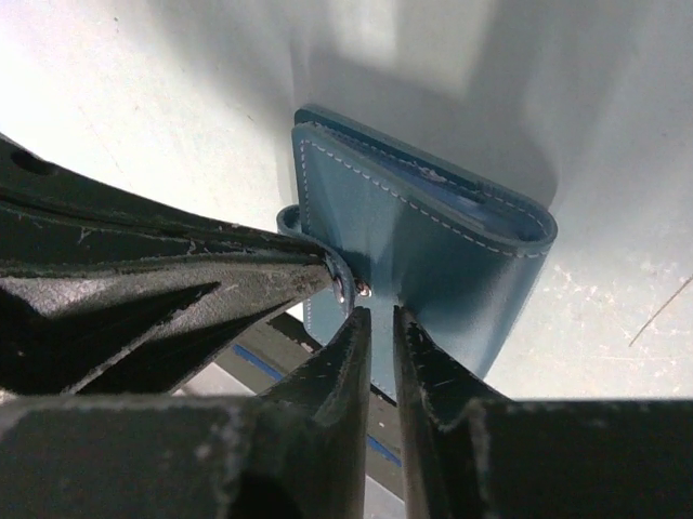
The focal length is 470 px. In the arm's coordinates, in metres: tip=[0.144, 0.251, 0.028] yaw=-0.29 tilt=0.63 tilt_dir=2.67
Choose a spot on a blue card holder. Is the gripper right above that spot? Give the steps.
Blue card holder: pixel (435, 238)
Going straight down, the gripper lands at: (384, 312)
Offset right in the image ≈ 0.016 m
Offset up in the image ≈ 0.040 m
Image right, in the arm's axes = (cos(yaw), sin(yaw)) = (cos(-0.29), sin(-0.29)) = (0.958, -0.286)
Image up, in the arm's axes = (-sin(yaw), cos(yaw)) = (0.286, 0.958)
Move = offset right · image right + offset up · image up = 0.016 · (0.958, -0.286) + 0.040 · (0.286, 0.958) = (0.027, 0.034) m
Goal = tip + move = (0.144, 0.251) + (0.027, 0.034) = (0.171, 0.285) m
Length of the move = √(0.027² + 0.034²) = 0.043 m
Lined up (within 0.02 m)? 0.043 ≥ 0.02, so no
